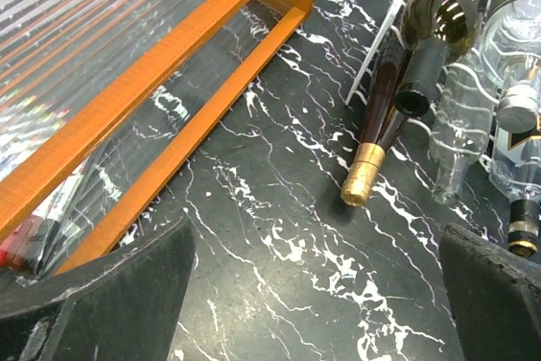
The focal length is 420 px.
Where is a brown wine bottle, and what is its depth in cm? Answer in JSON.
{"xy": [383, 125], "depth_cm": 44.4}
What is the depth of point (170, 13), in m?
0.302
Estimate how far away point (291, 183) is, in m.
0.438
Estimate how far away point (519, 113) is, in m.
0.350
